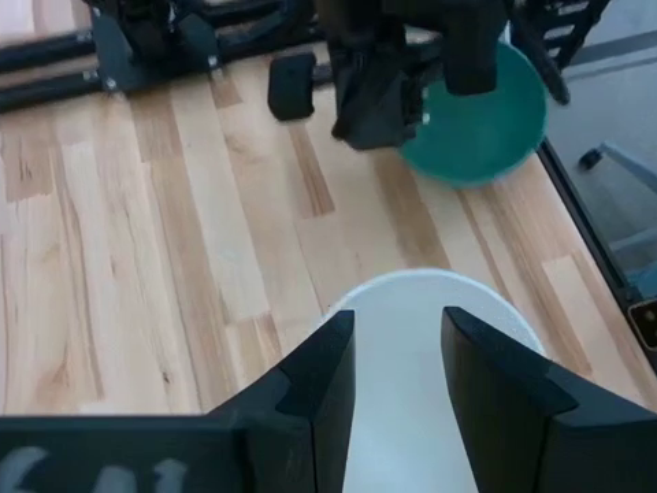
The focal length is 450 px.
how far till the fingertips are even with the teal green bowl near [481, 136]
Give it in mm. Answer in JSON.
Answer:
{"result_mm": 375}
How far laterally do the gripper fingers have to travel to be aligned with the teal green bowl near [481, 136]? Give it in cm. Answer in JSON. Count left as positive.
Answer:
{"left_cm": -11.7}
